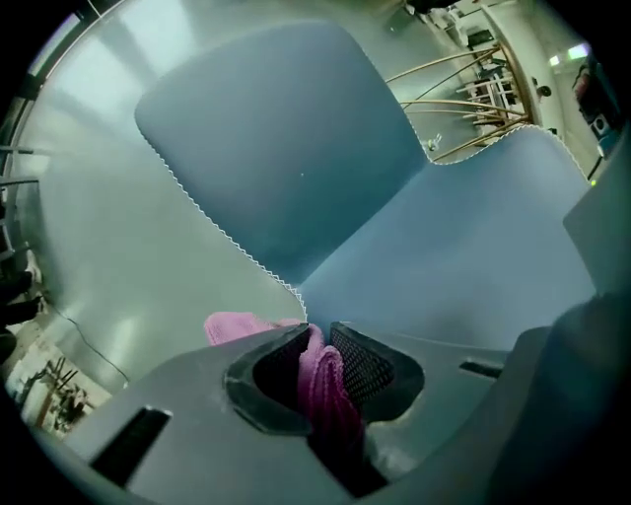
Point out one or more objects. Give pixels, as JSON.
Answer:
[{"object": "pink cloth", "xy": [237, 324]}]

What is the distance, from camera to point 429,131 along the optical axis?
0.691 metres
